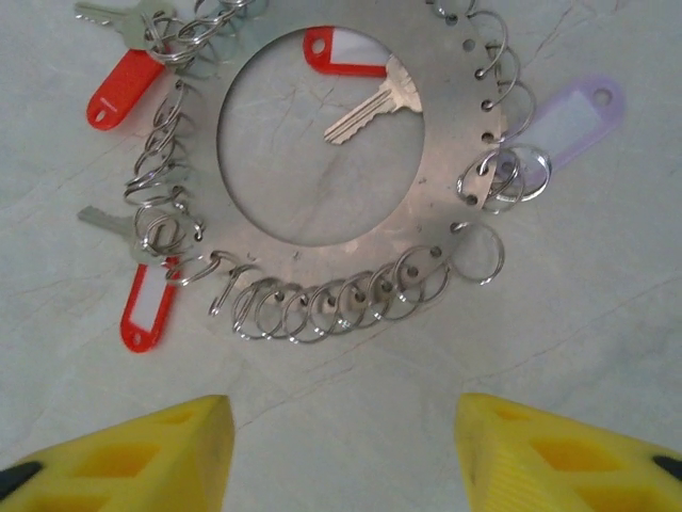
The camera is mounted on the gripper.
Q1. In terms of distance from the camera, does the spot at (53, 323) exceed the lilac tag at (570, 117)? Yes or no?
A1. Yes

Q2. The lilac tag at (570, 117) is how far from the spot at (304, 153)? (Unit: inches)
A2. About 4.0 in.

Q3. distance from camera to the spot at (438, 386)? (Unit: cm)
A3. About 16.4 cm.

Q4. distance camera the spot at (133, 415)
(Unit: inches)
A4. The depth is 7.7 in.

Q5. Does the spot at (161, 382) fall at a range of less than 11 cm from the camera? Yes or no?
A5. No

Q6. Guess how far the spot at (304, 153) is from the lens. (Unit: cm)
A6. The camera is 17.2 cm from the spot at (304, 153).

